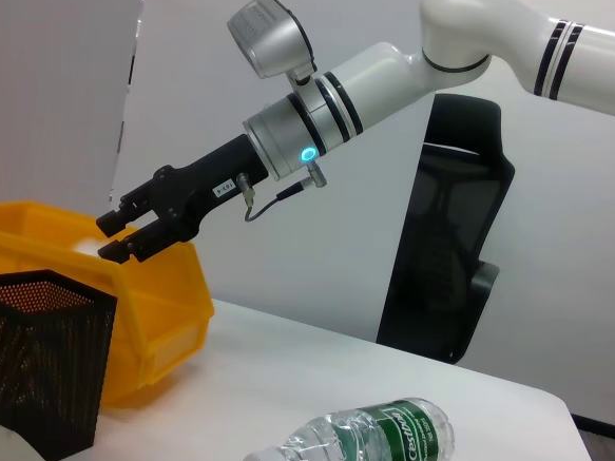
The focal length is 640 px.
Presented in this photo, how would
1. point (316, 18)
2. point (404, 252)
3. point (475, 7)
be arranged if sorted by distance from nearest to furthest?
point (475, 7) < point (316, 18) < point (404, 252)

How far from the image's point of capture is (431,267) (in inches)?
86.78

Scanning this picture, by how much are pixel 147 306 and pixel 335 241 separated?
0.324m

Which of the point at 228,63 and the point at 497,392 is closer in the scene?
the point at 497,392

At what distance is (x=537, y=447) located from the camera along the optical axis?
607 mm

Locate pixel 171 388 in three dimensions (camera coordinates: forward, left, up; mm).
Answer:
(563, 120, -139)

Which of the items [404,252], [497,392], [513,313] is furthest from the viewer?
[513,313]

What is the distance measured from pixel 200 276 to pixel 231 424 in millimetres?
143

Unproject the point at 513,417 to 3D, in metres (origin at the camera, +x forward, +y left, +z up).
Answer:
(0.669, -0.210, -0.192)

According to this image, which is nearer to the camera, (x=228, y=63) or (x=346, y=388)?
(x=346, y=388)

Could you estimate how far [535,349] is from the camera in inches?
98.75

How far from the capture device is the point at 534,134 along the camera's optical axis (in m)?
2.368

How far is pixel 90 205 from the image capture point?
832 millimetres

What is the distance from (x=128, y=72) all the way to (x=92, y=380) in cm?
52.3

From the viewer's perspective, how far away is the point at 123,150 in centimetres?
85.9

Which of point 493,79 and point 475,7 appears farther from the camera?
point 493,79

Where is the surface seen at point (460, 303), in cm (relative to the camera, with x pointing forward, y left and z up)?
(213.4, -50.2, -24.0)

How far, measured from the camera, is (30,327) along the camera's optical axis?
14.67 inches

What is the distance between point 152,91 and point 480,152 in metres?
1.615

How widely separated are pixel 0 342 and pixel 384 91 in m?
0.328

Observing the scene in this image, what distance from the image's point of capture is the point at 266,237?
34.08 inches

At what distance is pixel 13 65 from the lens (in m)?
0.638
